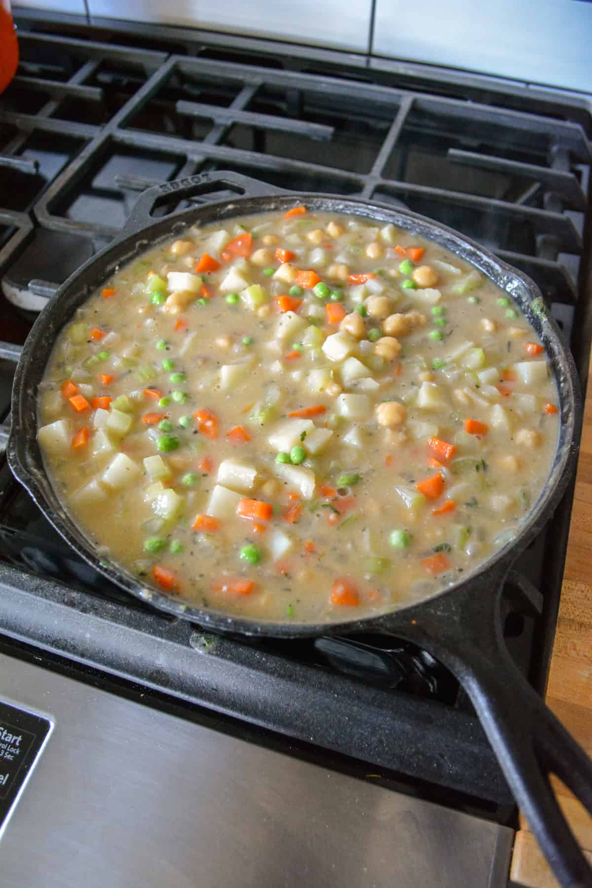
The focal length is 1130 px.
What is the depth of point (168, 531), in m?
0.598
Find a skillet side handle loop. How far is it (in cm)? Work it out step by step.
Position in the image: (192, 190)
Opposite edges: (128, 217), (280, 188)
Apparent span = √((280 − 128)² + (217 − 188)²) = 155 px
True span ≈ 10.0 cm
Depth = focal length × true span ÷ apparent span = 1130 × 10.0 ÷ 155 = 72.9 cm
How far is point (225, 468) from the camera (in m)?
0.614
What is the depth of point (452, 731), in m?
0.534
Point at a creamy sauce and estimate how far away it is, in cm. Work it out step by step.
Position in the image: (298, 417)
Opposite edges: (39, 417), (557, 417)
Apparent span = 557 − 39 = 518 px
True span ≈ 29.5 cm
Depth = focal length × true span ÷ apparent span = 1130 × 29.5 ÷ 518 = 64.4 cm
